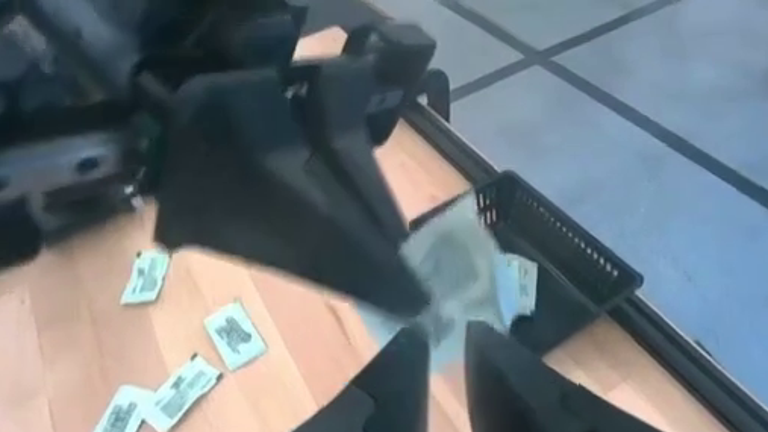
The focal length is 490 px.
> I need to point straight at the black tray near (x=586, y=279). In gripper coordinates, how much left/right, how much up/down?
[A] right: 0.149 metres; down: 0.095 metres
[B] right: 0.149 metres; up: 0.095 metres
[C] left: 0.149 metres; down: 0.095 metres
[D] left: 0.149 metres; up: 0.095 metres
A
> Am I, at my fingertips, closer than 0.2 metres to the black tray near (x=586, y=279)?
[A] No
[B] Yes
A
